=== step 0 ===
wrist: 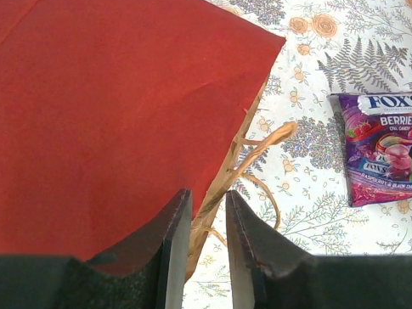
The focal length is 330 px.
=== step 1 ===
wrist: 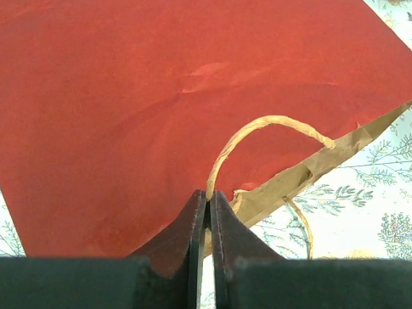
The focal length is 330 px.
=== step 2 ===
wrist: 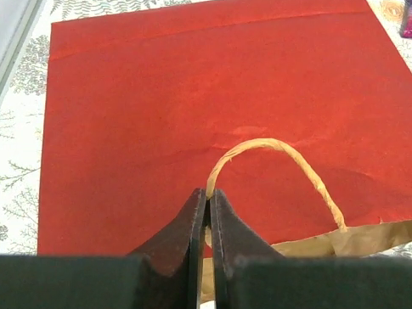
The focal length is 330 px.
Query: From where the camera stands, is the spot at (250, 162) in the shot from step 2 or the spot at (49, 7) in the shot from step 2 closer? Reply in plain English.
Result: Should be the spot at (250, 162) in the shot from step 2.
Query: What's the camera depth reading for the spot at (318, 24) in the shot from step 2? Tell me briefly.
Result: About 30.8 cm.
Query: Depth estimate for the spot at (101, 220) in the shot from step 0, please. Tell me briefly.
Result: 21.0 cm, roughly.
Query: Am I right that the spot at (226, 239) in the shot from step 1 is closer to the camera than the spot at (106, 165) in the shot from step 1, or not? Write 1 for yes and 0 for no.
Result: 1
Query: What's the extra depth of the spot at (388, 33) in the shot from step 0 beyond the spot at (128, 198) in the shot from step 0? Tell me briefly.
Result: Around 28.2 cm, I think.
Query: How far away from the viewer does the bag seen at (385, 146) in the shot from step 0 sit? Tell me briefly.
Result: Depth: 40.2 cm.
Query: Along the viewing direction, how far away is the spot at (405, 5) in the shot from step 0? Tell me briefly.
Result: Looks like 51.7 cm.
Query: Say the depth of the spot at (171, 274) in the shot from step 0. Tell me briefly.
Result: Looks like 8.4 cm.
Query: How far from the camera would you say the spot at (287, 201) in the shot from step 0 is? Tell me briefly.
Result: 40.4 cm, roughly.
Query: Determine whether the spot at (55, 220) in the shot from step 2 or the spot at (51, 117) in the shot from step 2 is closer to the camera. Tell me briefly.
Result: The spot at (55, 220) in the shot from step 2.
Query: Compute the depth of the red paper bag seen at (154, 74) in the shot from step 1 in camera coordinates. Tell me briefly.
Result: Maybe 23.1 cm.
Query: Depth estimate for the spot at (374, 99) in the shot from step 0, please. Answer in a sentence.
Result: The depth is 41.7 cm.
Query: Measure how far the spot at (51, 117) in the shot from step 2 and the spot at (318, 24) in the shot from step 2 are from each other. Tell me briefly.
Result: Estimated: 25.1 cm.
